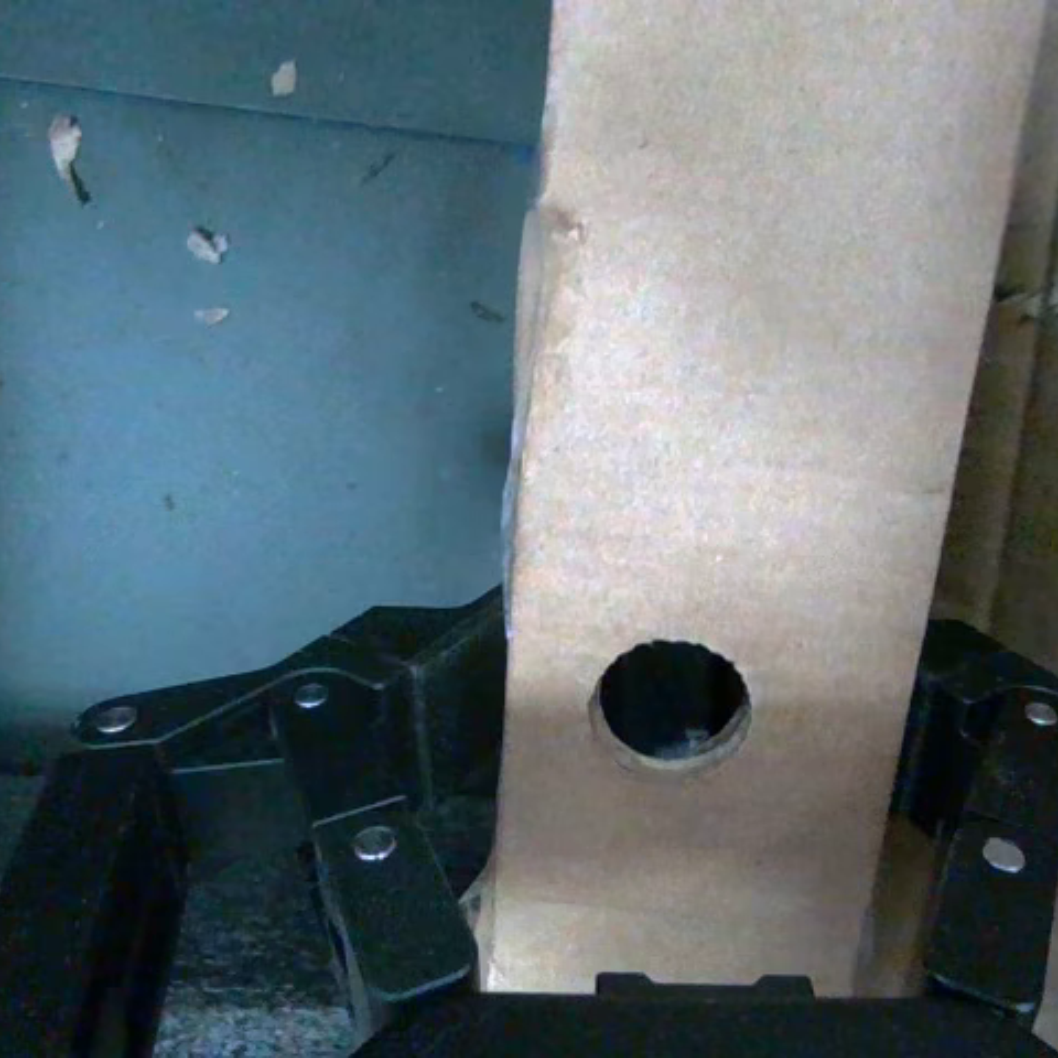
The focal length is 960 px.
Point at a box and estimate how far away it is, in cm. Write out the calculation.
Position in the image: (739, 508)
Endpoints: (515, 466), (946, 517)
Size in the image = √((946 − 515)² + (517 − 466)²) = 434 px
Actual size ≈ 5.3 cm
Depth = focal length × actual size ÷ size in the image = 960 × 5.3 ÷ 434 = 11.7 cm
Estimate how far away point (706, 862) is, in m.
0.13
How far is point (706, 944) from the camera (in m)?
0.13
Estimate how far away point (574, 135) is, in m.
0.11
